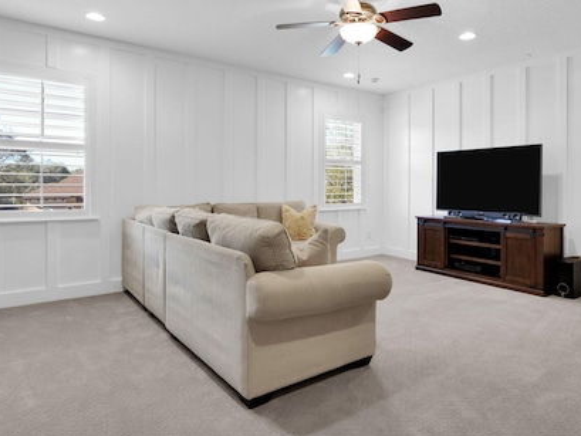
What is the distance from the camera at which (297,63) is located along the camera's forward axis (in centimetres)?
520

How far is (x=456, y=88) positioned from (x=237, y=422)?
17.4ft

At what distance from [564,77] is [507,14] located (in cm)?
154

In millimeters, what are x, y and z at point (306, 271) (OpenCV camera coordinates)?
(97, 295, 2320)

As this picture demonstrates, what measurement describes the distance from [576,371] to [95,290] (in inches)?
176

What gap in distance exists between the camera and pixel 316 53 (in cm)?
477

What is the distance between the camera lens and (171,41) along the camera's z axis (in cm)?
455

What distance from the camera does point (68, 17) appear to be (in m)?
3.98

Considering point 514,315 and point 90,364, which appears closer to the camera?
point 90,364

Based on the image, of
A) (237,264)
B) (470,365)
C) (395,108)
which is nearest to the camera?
(237,264)

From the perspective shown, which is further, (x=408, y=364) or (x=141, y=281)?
(x=141, y=281)

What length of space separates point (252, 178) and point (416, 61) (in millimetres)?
2665

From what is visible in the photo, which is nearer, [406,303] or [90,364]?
[90,364]

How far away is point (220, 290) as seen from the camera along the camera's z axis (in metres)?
2.40

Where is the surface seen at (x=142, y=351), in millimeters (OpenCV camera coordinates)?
(-1029, 933, 3080)

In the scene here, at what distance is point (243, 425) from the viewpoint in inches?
83.0

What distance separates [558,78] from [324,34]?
2.87m

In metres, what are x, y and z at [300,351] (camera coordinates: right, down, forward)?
(0.07, 0.74, 2.36)

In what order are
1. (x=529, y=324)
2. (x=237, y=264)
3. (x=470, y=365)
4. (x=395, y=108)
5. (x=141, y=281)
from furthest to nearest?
(x=395, y=108) → (x=141, y=281) → (x=529, y=324) → (x=470, y=365) → (x=237, y=264)

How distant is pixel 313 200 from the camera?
6.25 metres

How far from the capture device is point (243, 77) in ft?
18.1

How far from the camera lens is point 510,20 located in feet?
12.0

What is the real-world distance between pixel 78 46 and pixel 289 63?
2351mm
